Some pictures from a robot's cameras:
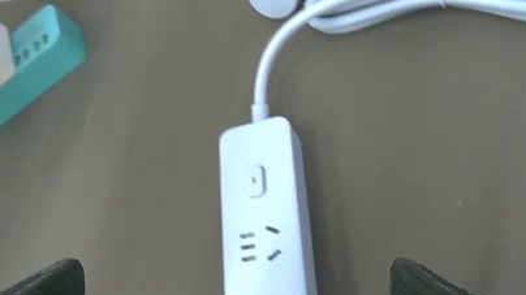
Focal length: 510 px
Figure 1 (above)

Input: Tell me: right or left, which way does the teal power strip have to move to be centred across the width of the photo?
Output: right
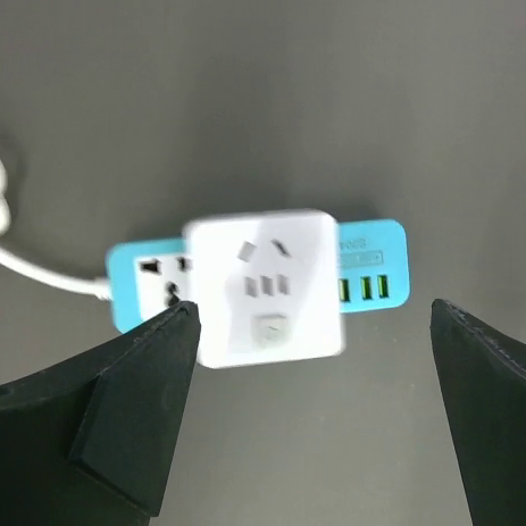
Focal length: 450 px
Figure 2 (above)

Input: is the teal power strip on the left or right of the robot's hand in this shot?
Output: right
